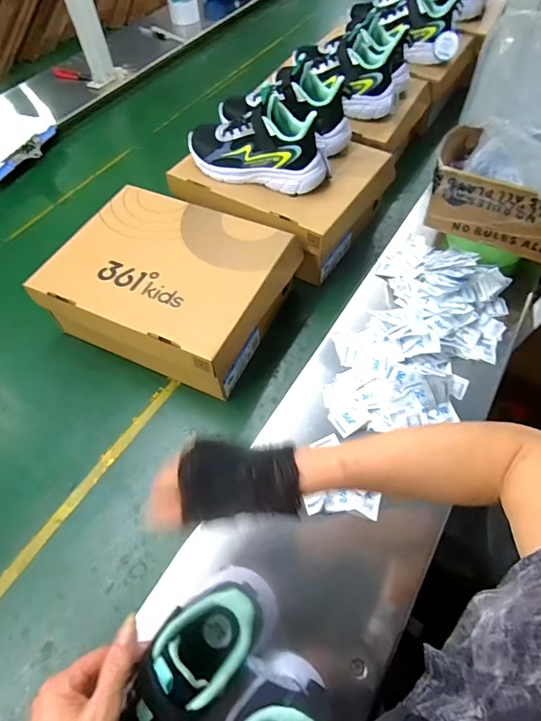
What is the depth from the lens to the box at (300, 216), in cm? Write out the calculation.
Edge pixels: (165, 176), (394, 176)
Actual size across the view ≈ 40.2 cm
Size in pixels = 394 - 165 = 229 px
Focal length ≈ 420 px
Distance from the camera = focal length · actual size / size in pixels = 420 · 40.2 / 229 = 73.7 cm
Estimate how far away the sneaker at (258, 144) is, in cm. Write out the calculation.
Edge pixels: (188, 149), (320, 149)
Actual size across the view ≈ 20.2 cm
Size in pixels = 320 - 188 = 132 px
Distance from the camera = focal length · actual size / size in pixels = 420 · 20.2 / 132 = 64.3 cm
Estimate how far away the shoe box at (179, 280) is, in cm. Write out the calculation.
Edge pixels: (48, 258), (257, 348)
Actual size across the view ≈ 34.0 cm
Size in pixels = √((257 - 48)² + (348 - 258)²) = 228 px
Distance from the camera = focal length · actual size / size in pixels = 420 · 34.0 / 228 = 62.6 cm
